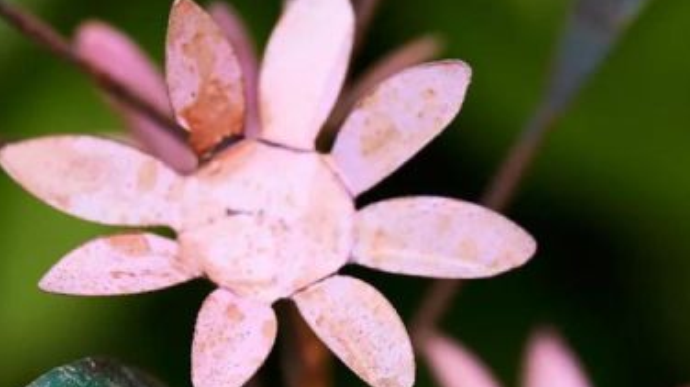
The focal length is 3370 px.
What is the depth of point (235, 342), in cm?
33.6
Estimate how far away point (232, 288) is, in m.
0.34
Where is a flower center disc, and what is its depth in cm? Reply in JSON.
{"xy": [267, 219], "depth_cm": 34.5}
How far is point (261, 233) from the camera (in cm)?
34.4
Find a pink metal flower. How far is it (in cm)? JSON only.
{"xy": [272, 195], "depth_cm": 34.6}
